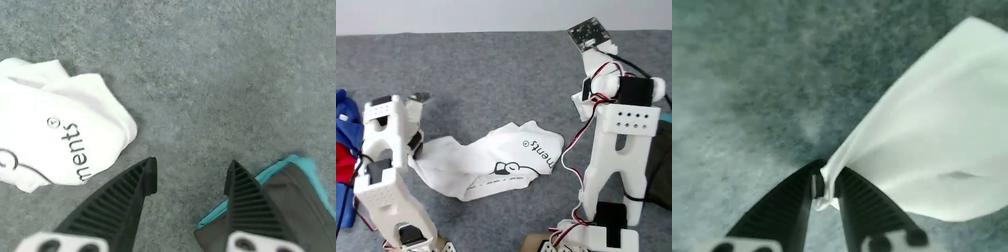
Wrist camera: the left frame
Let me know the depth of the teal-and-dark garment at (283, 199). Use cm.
29.4 centimetres
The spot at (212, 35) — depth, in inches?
12.1 inches
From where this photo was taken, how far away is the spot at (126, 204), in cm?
9.6 centimetres
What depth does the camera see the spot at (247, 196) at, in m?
0.098 metres
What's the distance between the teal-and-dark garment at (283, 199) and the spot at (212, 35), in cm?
22.4 centimetres
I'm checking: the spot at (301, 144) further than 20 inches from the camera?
no
